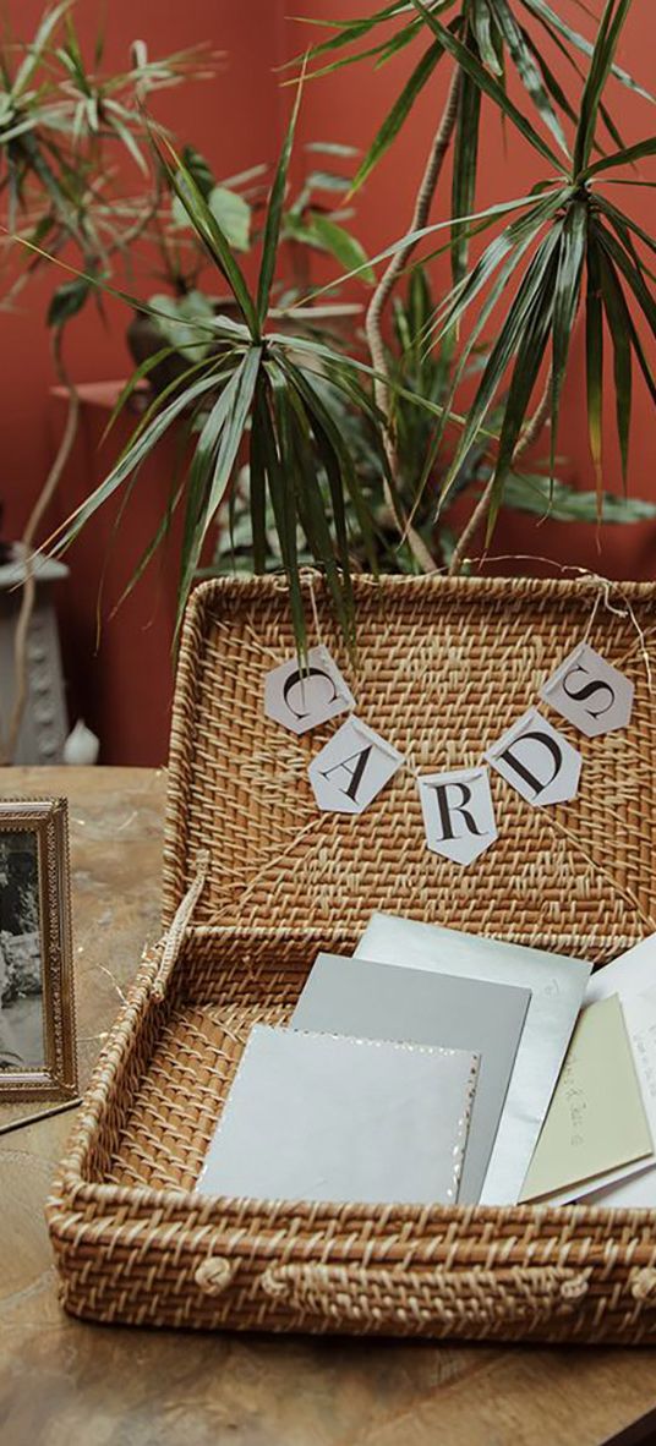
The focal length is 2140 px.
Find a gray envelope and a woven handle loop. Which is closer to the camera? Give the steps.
Gray envelope: at (425, 1024), depth ≈ 111.0 cm
Woven handle loop: at (426, 1294), depth ≈ 91.6 cm
Comparison: 91.6 < 111.0
Answer: woven handle loop
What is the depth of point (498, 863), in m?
1.20
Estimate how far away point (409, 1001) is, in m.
1.12
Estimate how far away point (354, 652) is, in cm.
122.2
